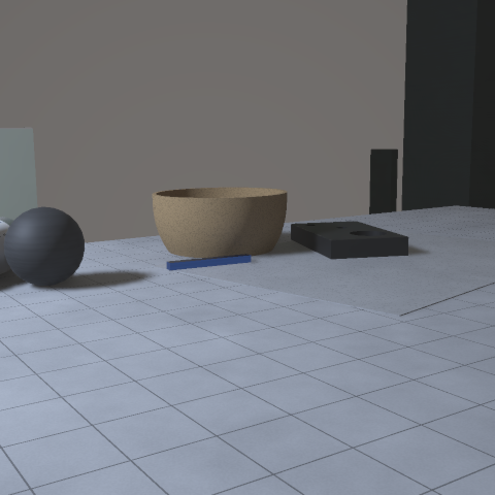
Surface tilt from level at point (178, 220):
83°
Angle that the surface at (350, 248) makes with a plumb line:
0°
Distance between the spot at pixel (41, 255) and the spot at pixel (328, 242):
24.4 centimeters
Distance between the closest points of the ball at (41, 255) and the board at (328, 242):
20.7 centimeters
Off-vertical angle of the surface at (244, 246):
26°
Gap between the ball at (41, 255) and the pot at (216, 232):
10.3 centimeters
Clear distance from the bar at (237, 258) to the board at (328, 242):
6.8 centimeters
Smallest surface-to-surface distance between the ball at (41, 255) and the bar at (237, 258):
7.1 centimeters
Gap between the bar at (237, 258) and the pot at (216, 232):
1.3 centimeters
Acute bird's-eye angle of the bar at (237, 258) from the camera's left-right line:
27°
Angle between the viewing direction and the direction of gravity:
81°
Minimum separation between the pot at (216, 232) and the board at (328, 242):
2.2 centimeters
